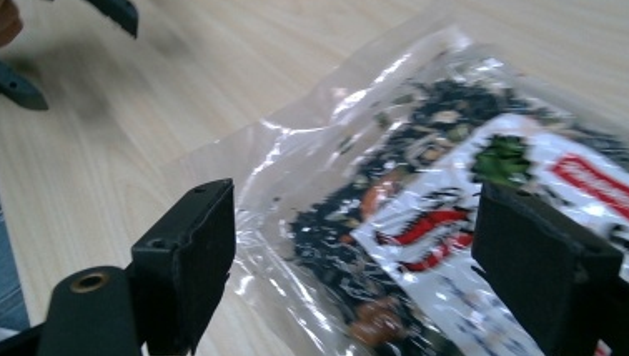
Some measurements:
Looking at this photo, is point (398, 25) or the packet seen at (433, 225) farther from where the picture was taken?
point (398, 25)
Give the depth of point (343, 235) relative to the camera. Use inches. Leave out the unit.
6.2
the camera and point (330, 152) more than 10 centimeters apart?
yes
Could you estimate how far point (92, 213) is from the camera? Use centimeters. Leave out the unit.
20.9
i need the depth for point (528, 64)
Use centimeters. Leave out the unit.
20.3
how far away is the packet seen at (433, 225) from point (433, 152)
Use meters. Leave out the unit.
0.039
